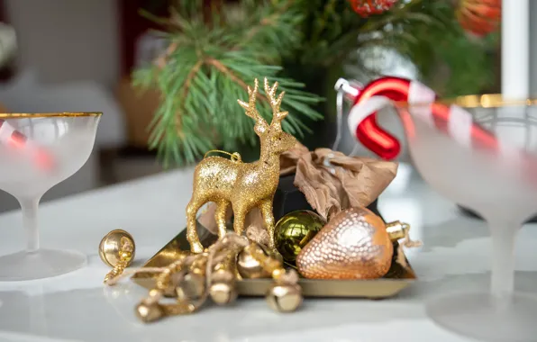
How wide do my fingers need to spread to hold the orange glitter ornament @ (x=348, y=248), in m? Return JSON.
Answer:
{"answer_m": 0.046}
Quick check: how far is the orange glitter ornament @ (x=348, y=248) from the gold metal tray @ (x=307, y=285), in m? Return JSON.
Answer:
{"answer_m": 0.038}
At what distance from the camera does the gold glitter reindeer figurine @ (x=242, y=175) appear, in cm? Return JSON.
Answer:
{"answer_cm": 62.8}
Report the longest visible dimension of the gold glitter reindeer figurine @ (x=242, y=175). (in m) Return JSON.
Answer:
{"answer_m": 0.138}
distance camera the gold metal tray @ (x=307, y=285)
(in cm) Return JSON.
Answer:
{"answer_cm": 55.9}
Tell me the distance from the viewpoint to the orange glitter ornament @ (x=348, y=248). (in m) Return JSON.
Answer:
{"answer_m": 0.557}
